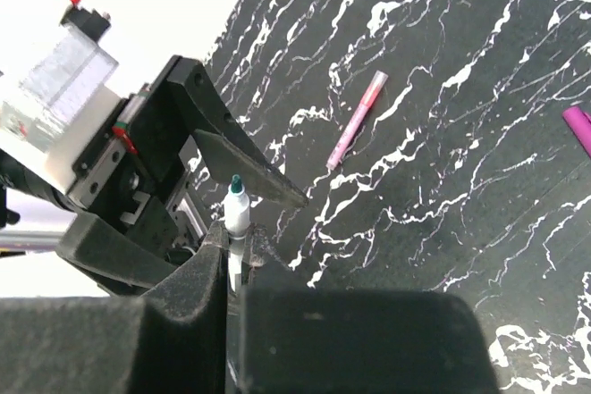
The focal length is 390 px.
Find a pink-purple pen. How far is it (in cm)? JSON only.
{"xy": [379, 79], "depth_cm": 41.7}
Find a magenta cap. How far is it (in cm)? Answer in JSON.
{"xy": [590, 135], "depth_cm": 28.6}
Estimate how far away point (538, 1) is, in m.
0.329
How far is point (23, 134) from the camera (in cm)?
16.3
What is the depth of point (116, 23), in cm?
59.9
